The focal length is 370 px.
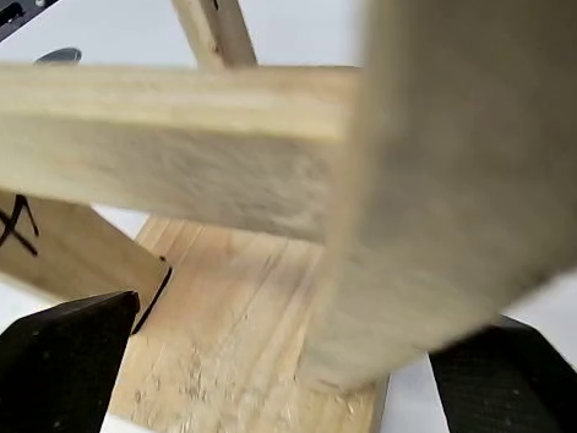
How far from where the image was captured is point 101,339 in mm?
77

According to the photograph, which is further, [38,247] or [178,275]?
[178,275]

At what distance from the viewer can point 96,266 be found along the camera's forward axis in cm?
15.7

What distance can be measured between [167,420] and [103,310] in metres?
0.102

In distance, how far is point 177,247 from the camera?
0.693 ft

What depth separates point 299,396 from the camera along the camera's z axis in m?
0.150

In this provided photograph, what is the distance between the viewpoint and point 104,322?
79mm

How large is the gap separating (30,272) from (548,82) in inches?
6.10

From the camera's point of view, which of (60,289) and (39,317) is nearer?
(39,317)

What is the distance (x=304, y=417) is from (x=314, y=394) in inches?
0.40

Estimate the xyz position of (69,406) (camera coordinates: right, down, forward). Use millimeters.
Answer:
(-41, 35, 64)

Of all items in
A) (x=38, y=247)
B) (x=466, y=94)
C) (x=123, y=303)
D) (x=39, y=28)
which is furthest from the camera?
(x=39, y=28)

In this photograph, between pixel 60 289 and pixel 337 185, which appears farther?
pixel 60 289

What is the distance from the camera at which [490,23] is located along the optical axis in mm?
28

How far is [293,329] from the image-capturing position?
6.67 inches

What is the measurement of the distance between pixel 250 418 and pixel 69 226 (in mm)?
107

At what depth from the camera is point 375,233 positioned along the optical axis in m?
0.048

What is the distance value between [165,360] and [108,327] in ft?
0.334

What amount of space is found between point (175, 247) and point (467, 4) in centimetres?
20.1

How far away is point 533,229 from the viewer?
3.9 cm

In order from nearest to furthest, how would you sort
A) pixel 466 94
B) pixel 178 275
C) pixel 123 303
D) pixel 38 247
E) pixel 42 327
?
pixel 466 94, pixel 42 327, pixel 123 303, pixel 38 247, pixel 178 275

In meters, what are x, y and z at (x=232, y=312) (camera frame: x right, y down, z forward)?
(-0.028, 0.048, 0.180)

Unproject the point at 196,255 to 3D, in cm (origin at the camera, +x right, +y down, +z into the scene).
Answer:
(-5.1, 2.2, 20.6)
